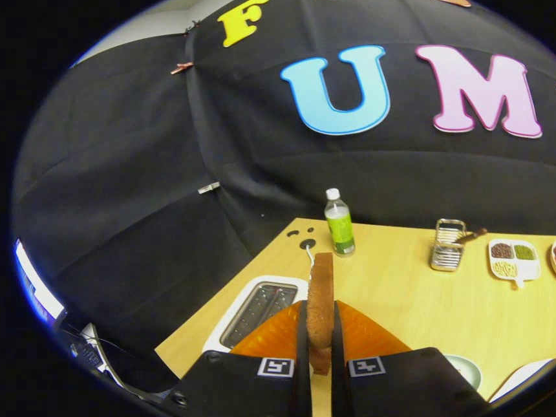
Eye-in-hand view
Along the camera's viewing axis, the green-labelled plastic bottle seen at column 339, row 223 is 50.4 cm out.
Along the camera's viewing axis, the pale wooden worktop seen at column 420, row 299 is 32.5 cm out.
Seen from the camera, pixel column 310, row 117 lies at a depth of 60.8 cm.
The distance of the pale wooden worktop seen at column 420, row 299 from the white slotted toaster seen at column 256, row 311 is about 33.0 cm.
In this photo, of pixel column 351, row 247 and the white slotted toaster seen at column 256, row 311, the more distant one is pixel column 351, row 247.
Along the depth axis, pixel column 330, row 130 lies beyond pixel column 502, row 240 by 28.3 cm.
Comparing how far pixel column 293, row 291 and pixel column 388, row 78 are from the camera, the farther is pixel column 388, row 78.
